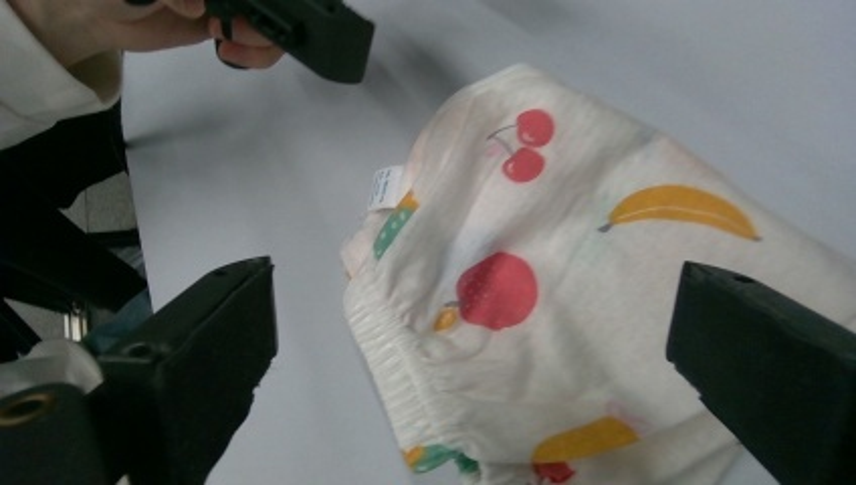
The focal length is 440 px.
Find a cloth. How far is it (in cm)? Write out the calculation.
Position in the image: (515, 269)
Edge pixels: (398, 205), (725, 429)
Apparent span = √((725 - 398)² + (429 - 205)²) = 396 px
Physical span ≈ 12.9 cm
Distance = focal length × physical span / apparent span = 440 × 12.9 / 396 = 14.3 cm
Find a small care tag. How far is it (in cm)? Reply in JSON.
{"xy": [378, 197], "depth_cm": 21.4}
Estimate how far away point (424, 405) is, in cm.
13.6
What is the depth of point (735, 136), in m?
0.167
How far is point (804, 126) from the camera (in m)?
0.160
